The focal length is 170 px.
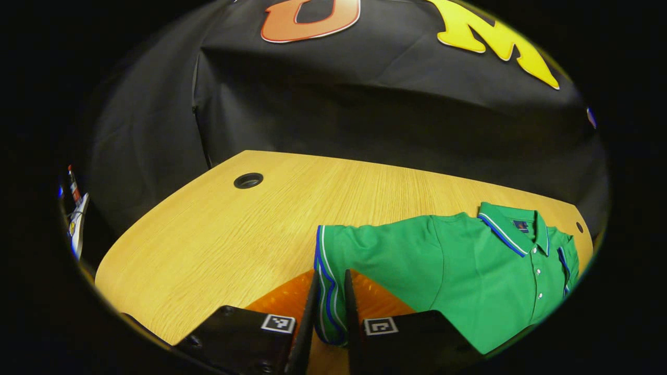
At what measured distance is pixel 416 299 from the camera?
9.9cm

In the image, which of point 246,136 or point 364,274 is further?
point 246,136

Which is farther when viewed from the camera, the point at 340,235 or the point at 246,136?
the point at 246,136

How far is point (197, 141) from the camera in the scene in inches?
16.49

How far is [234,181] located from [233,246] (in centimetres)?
17.0

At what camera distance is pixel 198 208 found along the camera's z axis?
0.203 metres

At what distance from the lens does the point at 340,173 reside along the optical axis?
29.6 cm

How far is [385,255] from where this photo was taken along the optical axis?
0.141 m

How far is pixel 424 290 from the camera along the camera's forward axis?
0.104m

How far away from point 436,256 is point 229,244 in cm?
22.0

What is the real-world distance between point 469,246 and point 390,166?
0.231 metres

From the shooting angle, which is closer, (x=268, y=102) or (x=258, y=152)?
(x=268, y=102)

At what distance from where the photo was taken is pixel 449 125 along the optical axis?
0.830ft

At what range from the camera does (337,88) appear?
28.3 centimetres

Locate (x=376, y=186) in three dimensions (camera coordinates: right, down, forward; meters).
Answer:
(0.068, -0.007, 0.254)

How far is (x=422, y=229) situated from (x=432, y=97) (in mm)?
280

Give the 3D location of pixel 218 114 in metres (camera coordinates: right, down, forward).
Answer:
(-0.354, -0.268, 0.373)

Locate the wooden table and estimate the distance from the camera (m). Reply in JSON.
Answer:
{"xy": [219, 229], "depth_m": 0.169}

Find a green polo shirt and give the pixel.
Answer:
(468, 271)
